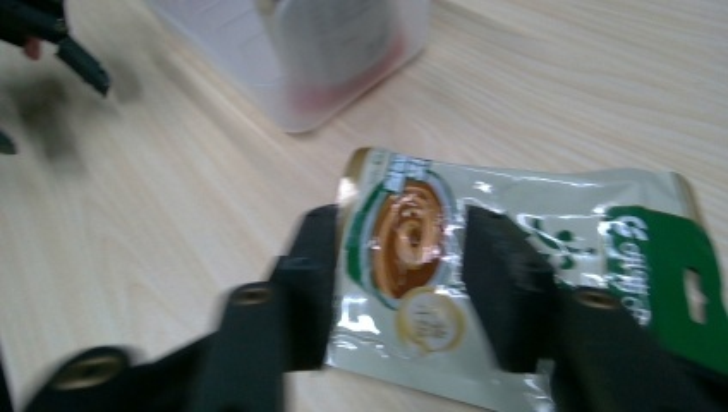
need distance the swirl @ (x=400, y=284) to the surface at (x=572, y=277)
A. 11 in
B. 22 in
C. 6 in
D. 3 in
D
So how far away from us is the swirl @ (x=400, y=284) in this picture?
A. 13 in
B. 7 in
B
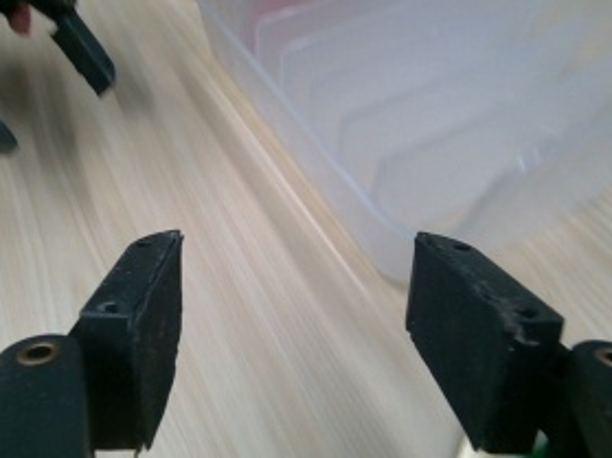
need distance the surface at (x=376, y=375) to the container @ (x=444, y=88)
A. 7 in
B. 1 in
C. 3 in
A
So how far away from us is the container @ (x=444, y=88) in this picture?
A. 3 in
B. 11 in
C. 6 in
B
